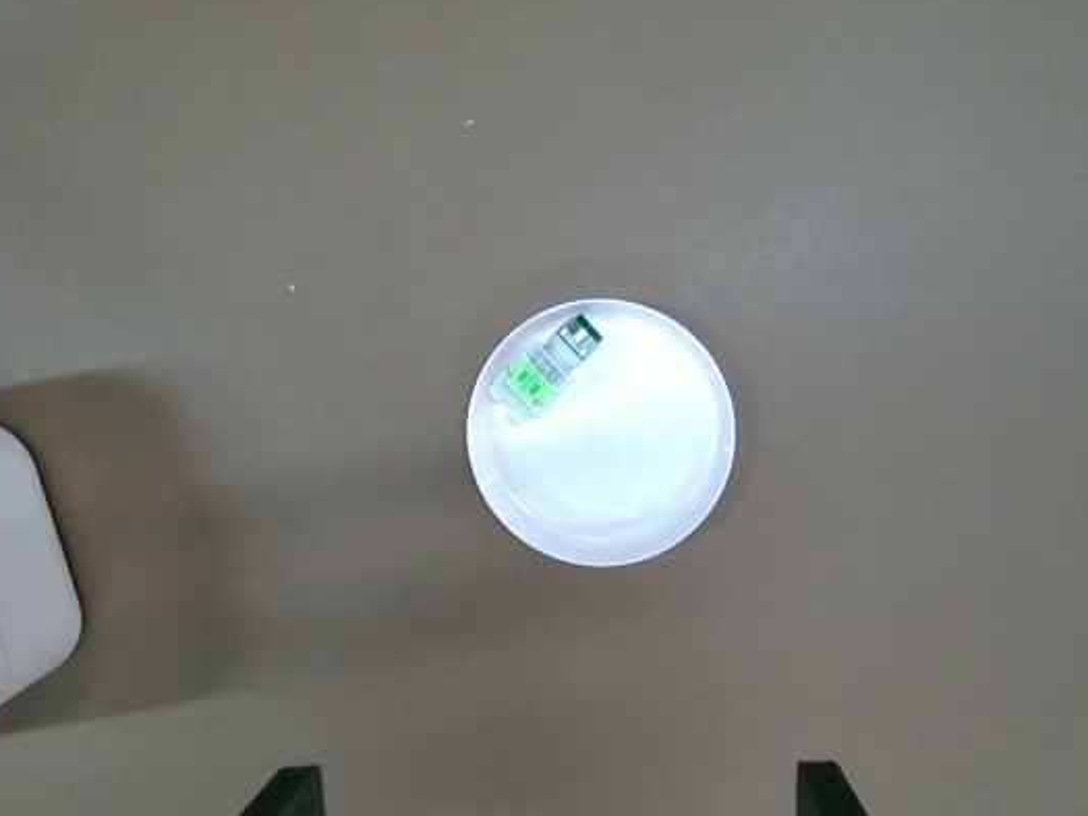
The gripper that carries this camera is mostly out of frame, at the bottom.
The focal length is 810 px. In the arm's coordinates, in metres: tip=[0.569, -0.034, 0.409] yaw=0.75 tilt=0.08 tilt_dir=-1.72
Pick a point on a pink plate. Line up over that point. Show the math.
Pink plate: at (631, 473)
Where the gripper would land: (630, 476)
Gap right in the image ≈ 0.001 m
Gap up in the image ≈ 0.002 m
Image right, in the arm's axes = (cos(yaw), sin(yaw)) = (cos(0.75), sin(0.75)) = (0.732, 0.682)
Image up, in the arm's axes = (-sin(yaw), cos(yaw)) = (-0.682, 0.732)
Move = gap right × image right + gap up × image up = 0.001 × (0.732, 0.682) + 0.002 × (-0.682, 0.732) = (-0.001, 0.002) m
Goal = tip + move = (0.569, -0.034) + (-0.001, 0.002) = (0.568, -0.032) m
Length of the move = √((-0.001)² + 0.002²) = 0.002 m
Lined up before the move (within 0.02 m)? 0.002 < 0.02, so yes
